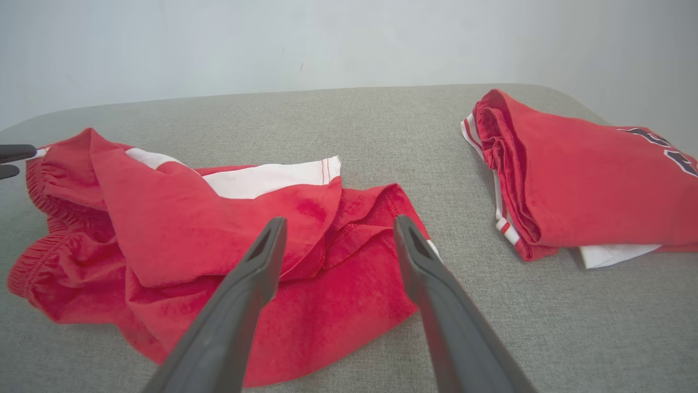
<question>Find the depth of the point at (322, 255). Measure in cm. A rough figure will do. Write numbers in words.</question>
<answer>seventeen centimetres</answer>
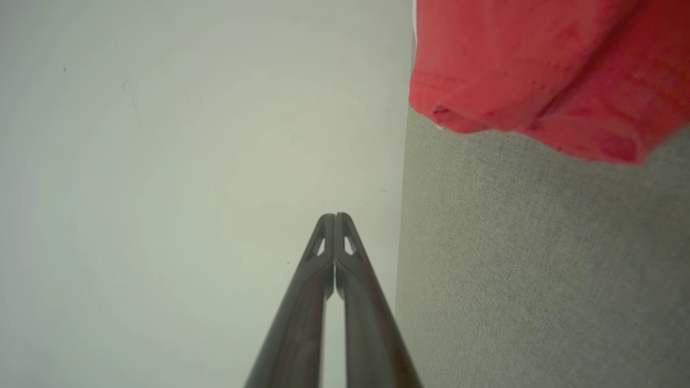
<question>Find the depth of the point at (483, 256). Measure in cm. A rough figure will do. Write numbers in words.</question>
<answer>twenty-three centimetres</answer>
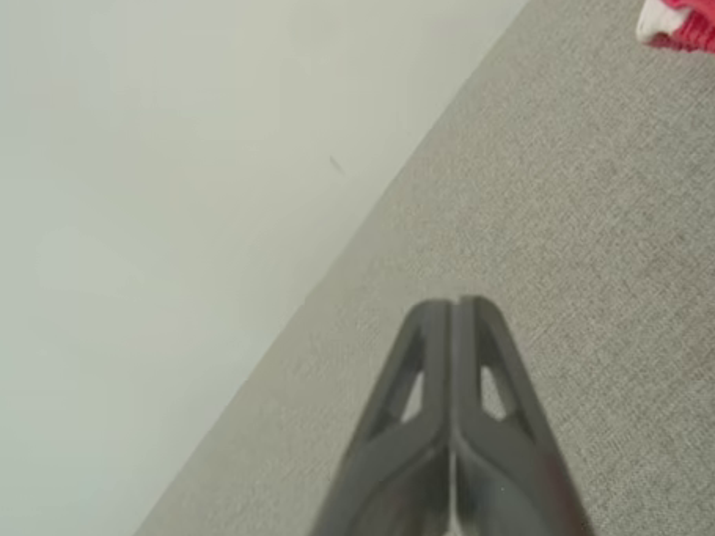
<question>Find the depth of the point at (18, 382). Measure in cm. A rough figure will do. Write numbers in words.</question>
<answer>seventy-three centimetres</answer>
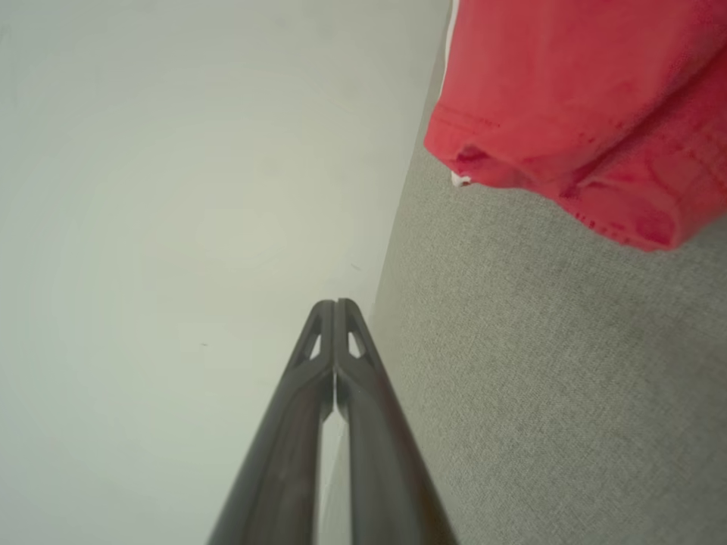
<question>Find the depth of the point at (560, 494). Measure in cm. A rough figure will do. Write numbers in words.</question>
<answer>seventeen centimetres</answer>
